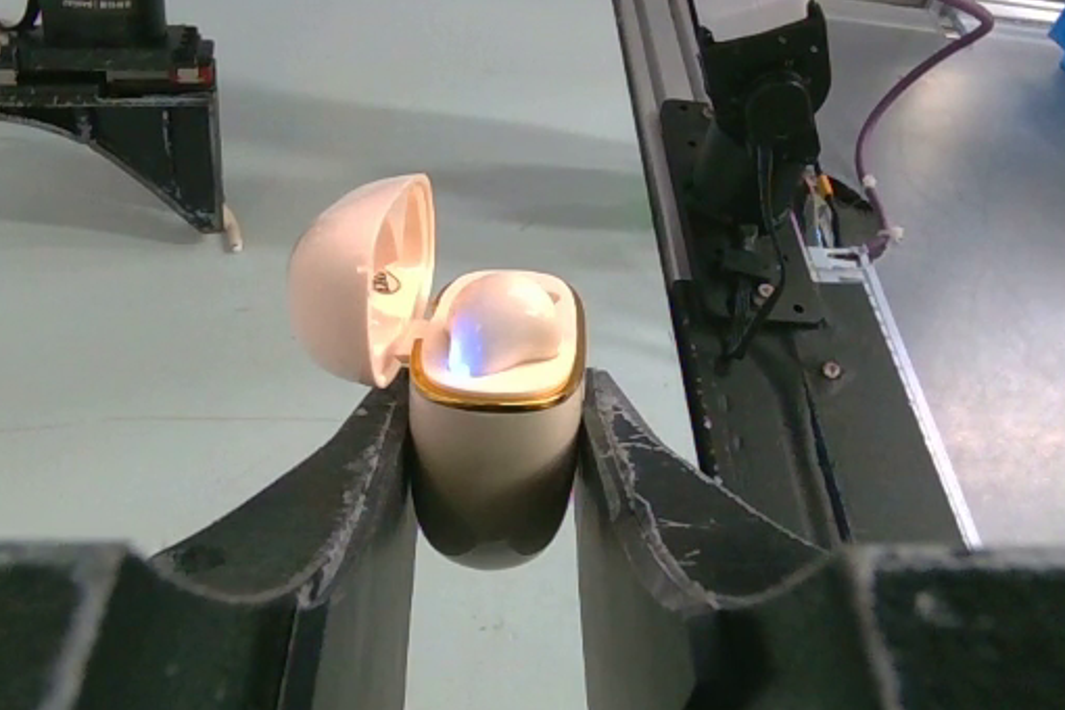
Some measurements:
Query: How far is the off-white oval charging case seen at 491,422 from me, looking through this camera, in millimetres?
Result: 108
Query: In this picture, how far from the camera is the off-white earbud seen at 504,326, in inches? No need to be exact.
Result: 4
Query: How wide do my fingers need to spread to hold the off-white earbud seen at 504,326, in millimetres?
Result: 14
